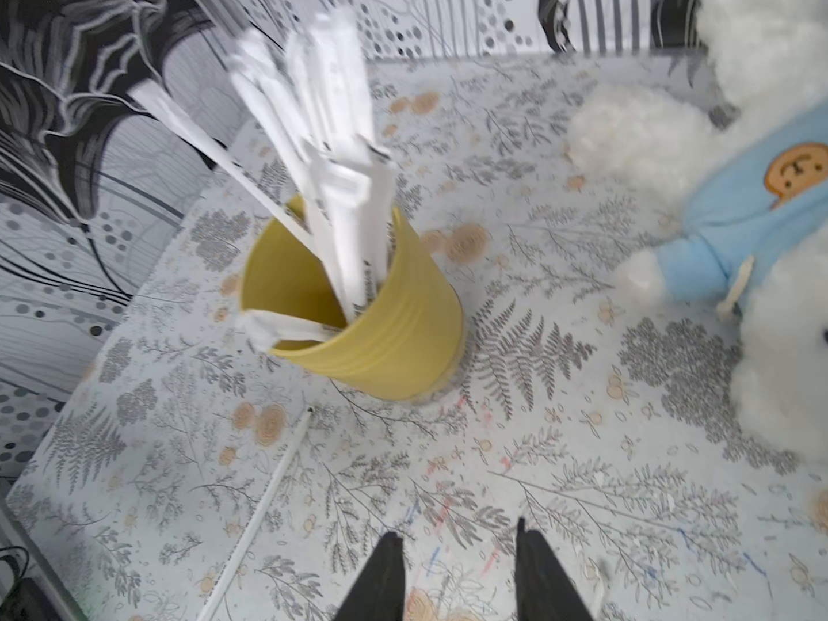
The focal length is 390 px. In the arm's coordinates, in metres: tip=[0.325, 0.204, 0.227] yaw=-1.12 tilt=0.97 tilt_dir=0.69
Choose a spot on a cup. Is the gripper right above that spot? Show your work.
Cup: at (390, 338)
Spot straight below the gripper: (559, 545)
Offset right in the image ≈ -0.073 m
Offset up in the image ≈ 0.102 m
Image right, in the arm's axes = (cos(yaw), sin(yaw)) = (cos(-1.12), sin(-1.12)) = (0.436, -0.900)
Image up, in the arm's axes = (-sin(yaw), cos(yaw)) = (0.900, 0.436)
Move = offset right * image right + offset up * image up = -0.073 * (0.436, -0.900) + 0.102 * (0.900, 0.436) = (0.060, 0.110) m
Target = tip + move = (0.325, 0.204) + (0.060, 0.110) = (0.385, 0.314) m
Length of the move = sqrt(0.060^2 + 0.110^2) = 0.125 m
Lined up (within 0.02 m)? 0.125 >= 0.02, so no
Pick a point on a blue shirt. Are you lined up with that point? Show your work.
Blue shirt: at (726, 230)
Spot straight below the gripper: (559, 545)
Offset right in the image ≈ 0.130 m
Offset up in the image ≈ 0.166 m
Image right, in the arm's axes = (cos(yaw), sin(yaw)) = (cos(-1.12), sin(-1.12)) = (0.436, -0.900)
Image up, in the arm's axes = (-sin(yaw), cos(yaw)) = (0.900, 0.436)
Move = offset right * image right + offset up * image up = 0.130 * (0.436, -0.900) + 0.166 * (0.900, 0.436) = (0.206, -0.045) m
Target = tip + move = (0.325, 0.204) + (0.206, -0.045) = (0.531, 0.159) m
Length of the move = sqrt(0.206^2 + (-0.045)^2) = 0.211 m
Lined up (within 0.02 m)? 0.211 >= 0.02, so no
